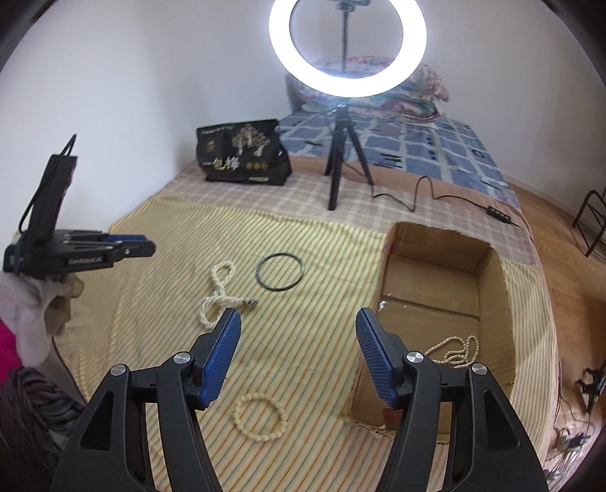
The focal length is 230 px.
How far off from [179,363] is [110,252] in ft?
0.516

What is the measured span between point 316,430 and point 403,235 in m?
0.272

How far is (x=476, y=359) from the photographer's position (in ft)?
0.667

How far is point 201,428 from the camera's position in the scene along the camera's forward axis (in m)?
0.191

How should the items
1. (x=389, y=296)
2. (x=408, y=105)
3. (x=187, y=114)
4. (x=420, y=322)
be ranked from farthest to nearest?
(x=408, y=105), (x=187, y=114), (x=389, y=296), (x=420, y=322)

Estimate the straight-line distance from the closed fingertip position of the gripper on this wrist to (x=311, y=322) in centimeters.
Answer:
15.9

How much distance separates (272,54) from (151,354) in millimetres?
1175

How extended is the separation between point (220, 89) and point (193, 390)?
0.878m

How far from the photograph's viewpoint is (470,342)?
221mm

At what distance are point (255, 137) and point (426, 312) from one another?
0.468 metres

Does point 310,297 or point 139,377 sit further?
point 310,297

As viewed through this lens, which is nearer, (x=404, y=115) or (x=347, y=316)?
(x=347, y=316)

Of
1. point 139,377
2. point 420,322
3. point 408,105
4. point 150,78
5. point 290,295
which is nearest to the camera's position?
point 139,377

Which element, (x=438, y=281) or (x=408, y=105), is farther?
(x=408, y=105)

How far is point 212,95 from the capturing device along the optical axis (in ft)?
2.035

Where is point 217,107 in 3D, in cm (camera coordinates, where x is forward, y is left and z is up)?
(66.5, 28.1, 50.2)

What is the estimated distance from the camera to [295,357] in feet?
0.820

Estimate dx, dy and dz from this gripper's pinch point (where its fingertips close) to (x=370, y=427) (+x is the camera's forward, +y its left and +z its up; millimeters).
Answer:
(13, -57, -105)

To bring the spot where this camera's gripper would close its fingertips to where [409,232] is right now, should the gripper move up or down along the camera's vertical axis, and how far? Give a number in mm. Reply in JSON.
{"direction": "up", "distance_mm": 63}

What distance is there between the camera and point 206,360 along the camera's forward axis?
0.239 ft

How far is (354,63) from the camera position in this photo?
2.569 feet

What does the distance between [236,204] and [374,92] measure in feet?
1.140

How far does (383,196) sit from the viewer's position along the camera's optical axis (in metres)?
0.452

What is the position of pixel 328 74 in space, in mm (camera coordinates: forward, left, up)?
(309, -50, 300)

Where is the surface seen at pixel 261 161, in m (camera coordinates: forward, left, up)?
(0.487, 0.083, 0.200)

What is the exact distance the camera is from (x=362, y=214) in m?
0.418

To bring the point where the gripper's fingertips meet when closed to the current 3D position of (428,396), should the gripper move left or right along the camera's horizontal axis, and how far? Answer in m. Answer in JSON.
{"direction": "right", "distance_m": 0.039}
